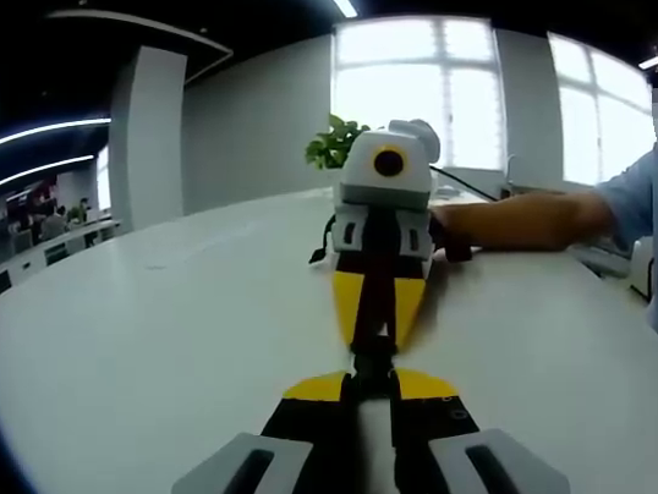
The point at (497, 125) appears at a camera distance of 173.7 cm.
For the potted plant at (334, 141) versus the point at (382, 412), closer to the camera is the point at (382, 412).
The point at (365, 285) is at a depth of 17.1 cm.
The depth of the black plastic buckle at (376, 362) is 12.6 cm.
Seen from the camera, the point at (157, 285) lies at a depth of 26.9 cm.
A string stretched from the point at (157, 285) to the black plastic buckle at (376, 362) would measure 28.0 cm.
Comparing how far the point at (266, 243) and the point at (519, 346) are from the camera, the farther is the point at (266, 243).
